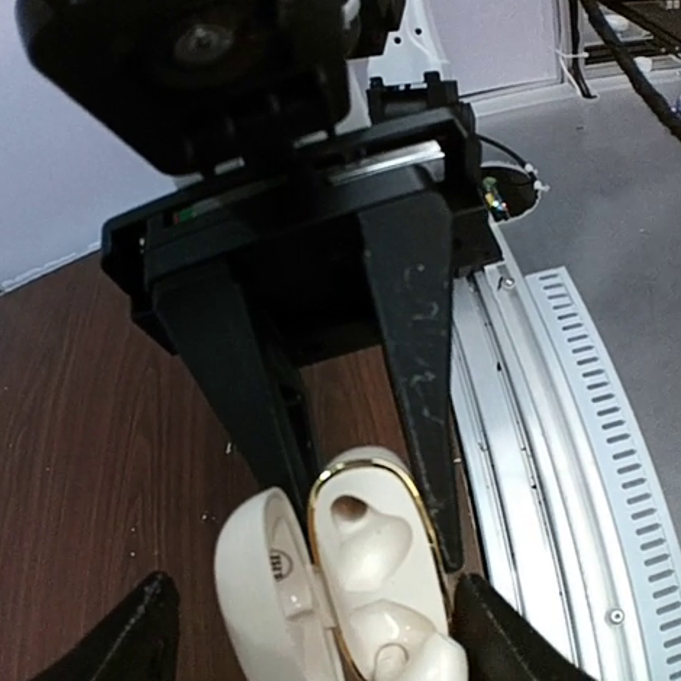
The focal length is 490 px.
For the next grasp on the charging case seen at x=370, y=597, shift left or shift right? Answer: right
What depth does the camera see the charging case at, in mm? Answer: 85 millimetres
